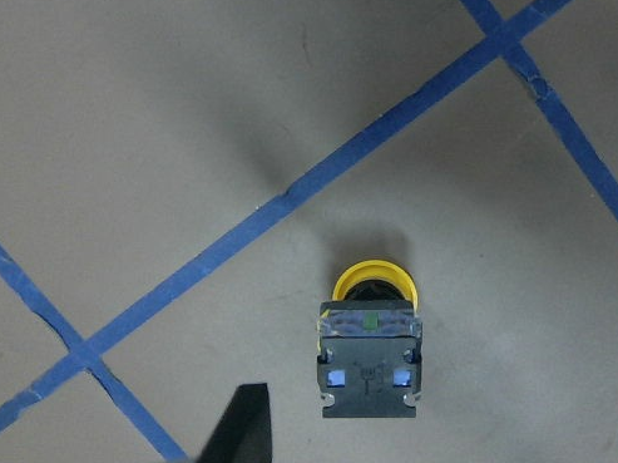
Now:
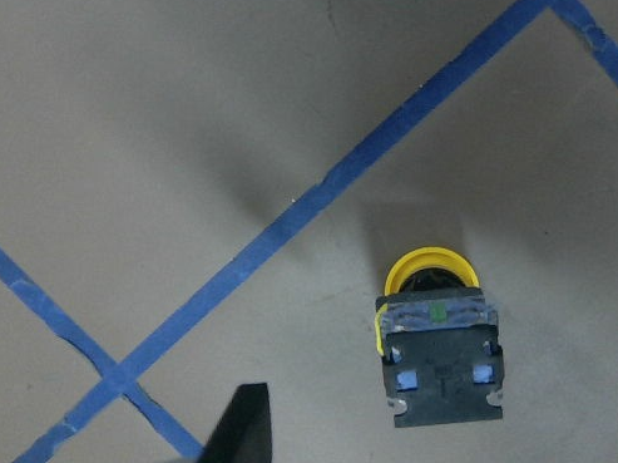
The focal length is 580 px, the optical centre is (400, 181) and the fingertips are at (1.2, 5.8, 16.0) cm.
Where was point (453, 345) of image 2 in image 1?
[378, 351]
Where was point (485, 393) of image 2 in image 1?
[402, 394]
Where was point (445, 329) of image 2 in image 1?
[373, 337]
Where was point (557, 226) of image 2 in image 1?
[491, 250]
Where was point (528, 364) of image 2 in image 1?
[456, 371]
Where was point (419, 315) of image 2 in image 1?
[354, 322]
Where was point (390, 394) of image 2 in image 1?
[322, 389]
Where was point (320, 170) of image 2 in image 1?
[283, 182]
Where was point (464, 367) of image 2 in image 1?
[386, 370]
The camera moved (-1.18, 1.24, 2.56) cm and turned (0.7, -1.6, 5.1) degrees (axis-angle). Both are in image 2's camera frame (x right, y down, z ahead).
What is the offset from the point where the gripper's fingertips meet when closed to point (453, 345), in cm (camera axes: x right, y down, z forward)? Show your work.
Match in image 1: (378, 351)
Lens distortion: small
Corrected for the turn = (378, 351) rotated by (-0.7, 1.6, -5.1) degrees = (410, 359)
Shift in x = 410 - 453 = -43 px
Pixels from centre = 410 - 400 = 10 px
Depth = (focal length × move right - pixels from centre × move ahead) / shift = (580 × (-1.18) - 10 × 2.56) / (-43) = (-684.4 - 25.6) / (-43) = -710 / (-43) = 16.5 cm
Right of the camera = (x - centre x) × depth / focal length = (453 - 400) × 16.5 / 580 = 1.5 cm
Down from the camera = (y - centre y) × depth / focal length = (345 - 181) × 16.5 / 580 = 4.7 cm
Offset = (right, down, depth) - fingertips = (1.5, 4.7, 16.5) - (1.2, 5.8, 16.0) = (0.3, -1.1, 0.5) cm
Would closing now pinch that exact spot? maybe
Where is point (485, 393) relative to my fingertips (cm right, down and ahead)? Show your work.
Match in image 1: (402, 394)
Lens distortion: small
Corrected for the turn = (402, 394) rotated by (-0.7, 1.6, -5.1) degrees = (438, 401)
Shift in x = 438 - 485 = -47 px
Pixels from centre = 438 - 400 = 38 px
Depth = (focal length × move right - pixels from centre × move ahead) / shift = (580 × (-1.18) - 38 × 2.56) / (-47) = (-684.4 - 97.28) / (-47) = -781.68 / (-47) = 16.6 cm
Right of the camera = (x - centre x) × depth / focal length = (485 - 400) × 16.6 / 580 = 2.4 cm
Down from the camera = (y - centre y) × depth / focal length = (393 - 181) × 16.6 / 580 = 6.1 cm
Offset = (right, down, depth) - fingertips = (2.4, 6.1, 16.6) - (1.2, 5.8, 16.0) = (1.2, 0.3, 0.6) cm
Would closing now pinch that exact spot? maybe
